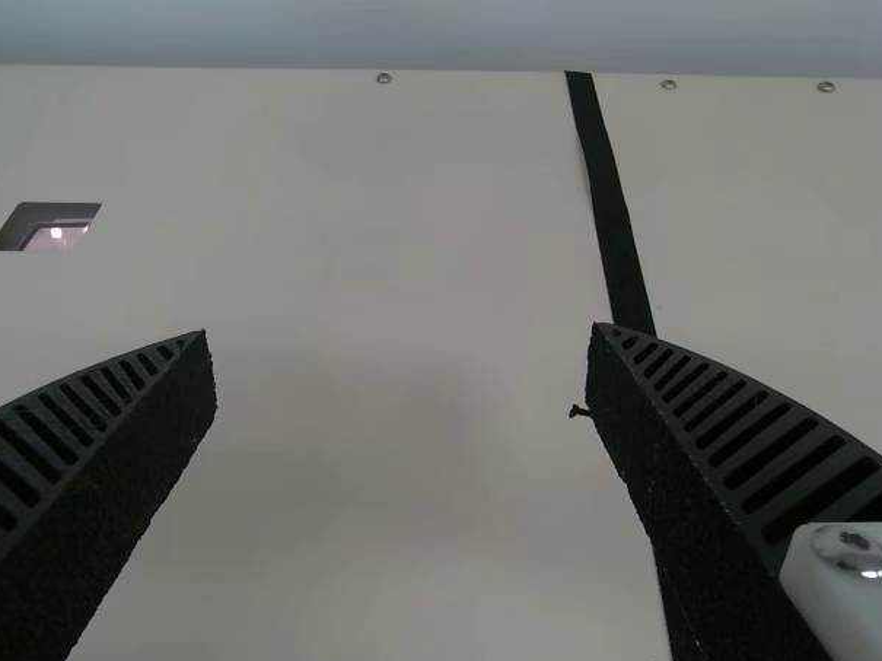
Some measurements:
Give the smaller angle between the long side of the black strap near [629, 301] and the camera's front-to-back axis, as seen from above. Approx. 1°.
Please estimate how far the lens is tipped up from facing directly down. Approx. 39°.
